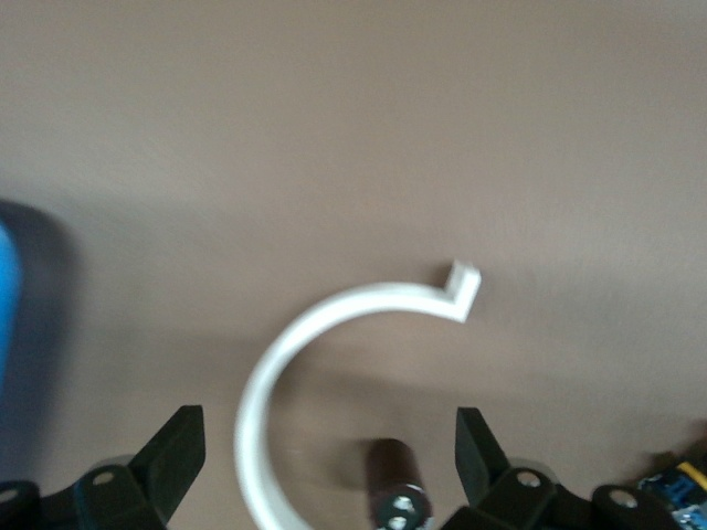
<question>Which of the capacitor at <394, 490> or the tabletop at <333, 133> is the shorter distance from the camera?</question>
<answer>the capacitor</answer>
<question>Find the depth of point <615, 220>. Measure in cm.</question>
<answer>~23 cm</answer>
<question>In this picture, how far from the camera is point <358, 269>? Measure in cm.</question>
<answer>~23 cm</answer>
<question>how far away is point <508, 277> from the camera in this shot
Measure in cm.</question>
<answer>~23 cm</answer>
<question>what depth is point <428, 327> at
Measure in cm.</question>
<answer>~23 cm</answer>
